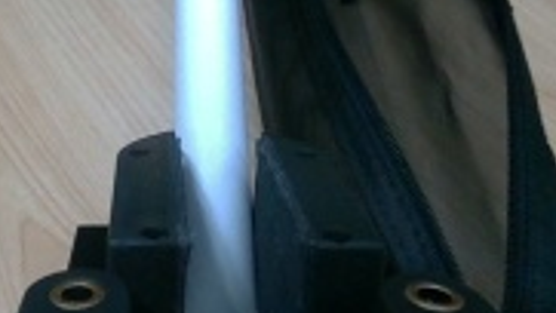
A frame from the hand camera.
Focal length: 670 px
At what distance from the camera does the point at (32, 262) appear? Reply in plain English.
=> Somewhere near 22 centimeters.
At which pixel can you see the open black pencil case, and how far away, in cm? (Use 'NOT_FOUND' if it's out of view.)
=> (422, 72), 28 centimeters
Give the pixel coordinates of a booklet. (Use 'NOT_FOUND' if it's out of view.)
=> NOT_FOUND
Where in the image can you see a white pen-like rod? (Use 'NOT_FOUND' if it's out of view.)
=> (207, 26)
